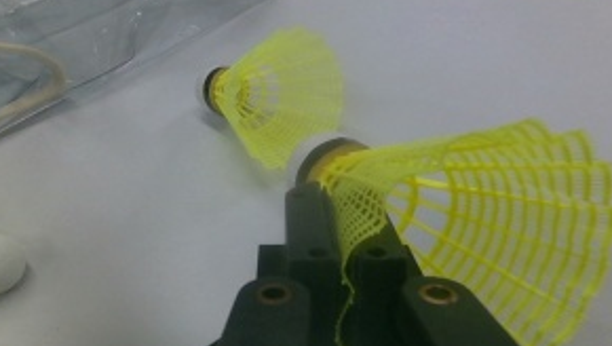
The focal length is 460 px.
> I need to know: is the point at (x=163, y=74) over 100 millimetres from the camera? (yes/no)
Yes
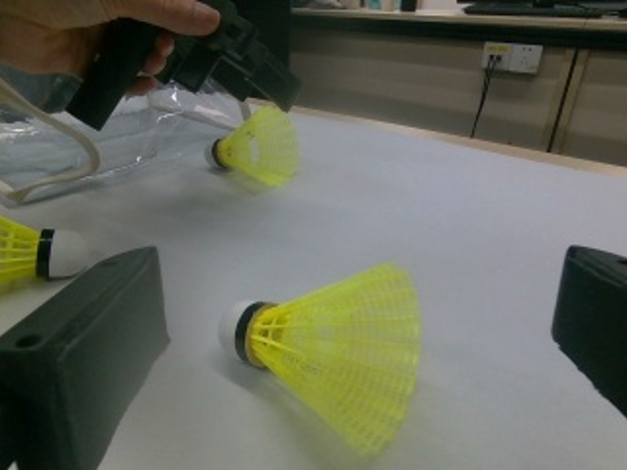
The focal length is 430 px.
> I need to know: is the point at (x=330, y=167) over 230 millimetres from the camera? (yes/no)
Yes
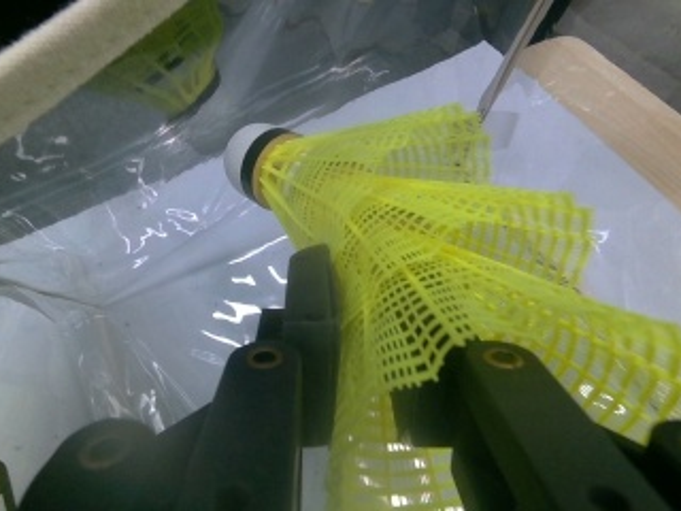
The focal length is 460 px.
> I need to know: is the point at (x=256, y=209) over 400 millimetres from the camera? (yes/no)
No
